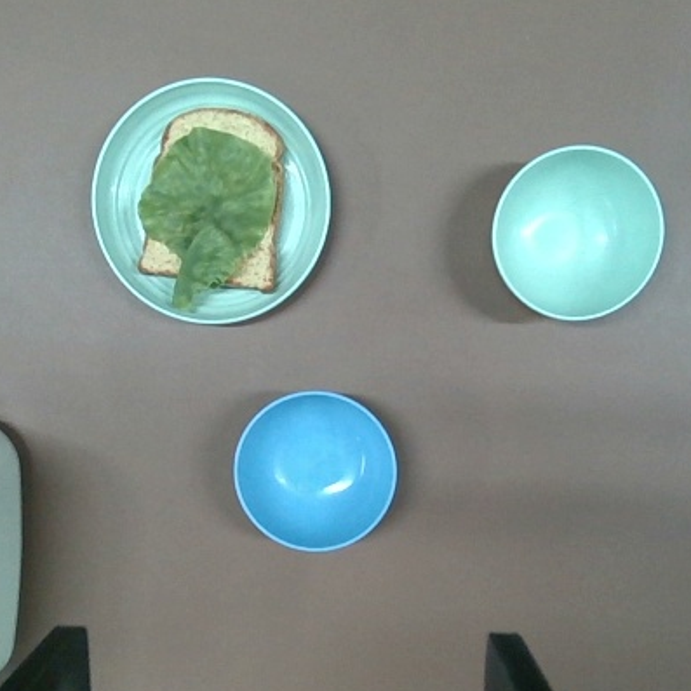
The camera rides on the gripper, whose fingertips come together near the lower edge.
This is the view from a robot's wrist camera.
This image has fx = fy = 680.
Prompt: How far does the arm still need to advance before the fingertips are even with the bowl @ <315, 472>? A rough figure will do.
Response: approximately 0.44 m

